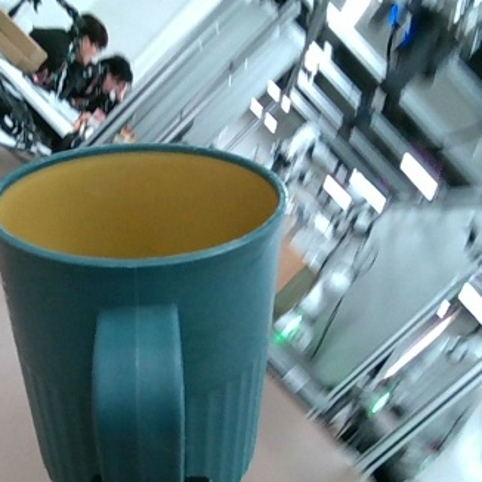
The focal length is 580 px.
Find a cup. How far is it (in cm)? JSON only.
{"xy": [136, 404], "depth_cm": 10.7}
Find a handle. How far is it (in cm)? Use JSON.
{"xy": [139, 367], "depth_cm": 10.9}
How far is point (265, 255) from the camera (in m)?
0.128
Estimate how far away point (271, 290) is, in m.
0.140
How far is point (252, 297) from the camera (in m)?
0.130
